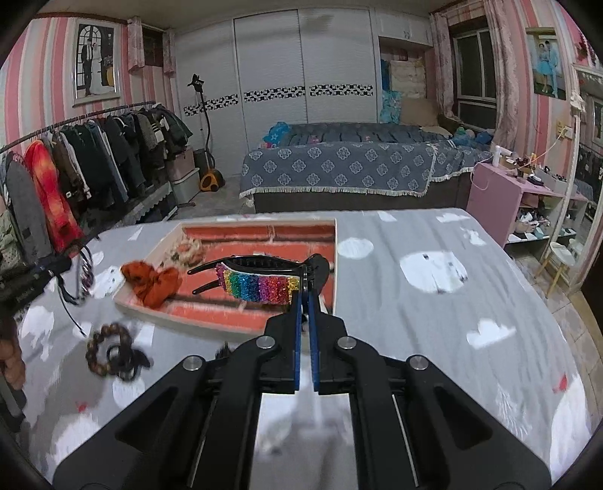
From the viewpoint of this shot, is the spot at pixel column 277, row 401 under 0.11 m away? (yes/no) No.
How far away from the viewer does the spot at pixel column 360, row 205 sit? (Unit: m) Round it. 1.5
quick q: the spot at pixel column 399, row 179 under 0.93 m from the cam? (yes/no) No.
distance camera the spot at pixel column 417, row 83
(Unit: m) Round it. 2.6
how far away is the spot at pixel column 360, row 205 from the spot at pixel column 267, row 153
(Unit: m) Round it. 0.7
